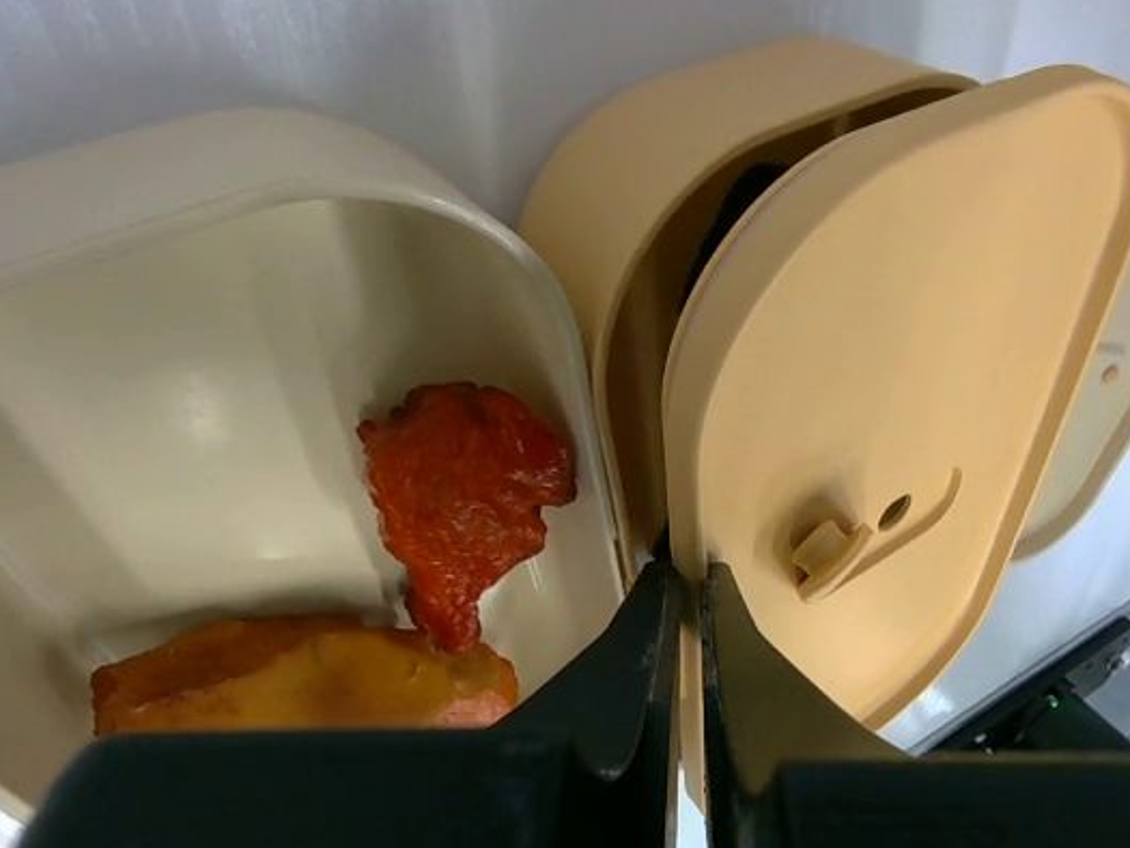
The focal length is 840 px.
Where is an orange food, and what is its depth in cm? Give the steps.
Position in the image: (465, 465)
Edges: (382, 533), (574, 485)
Apparent span = √((574 - 382)² + (533 - 485)²) = 198 px
True span ≈ 3.6 cm
Depth = focal length · true span / apparent span = 840 · 3.6 / 198 = 15.3 cm
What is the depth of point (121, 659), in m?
0.156
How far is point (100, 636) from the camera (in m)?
0.152
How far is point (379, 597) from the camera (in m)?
0.186
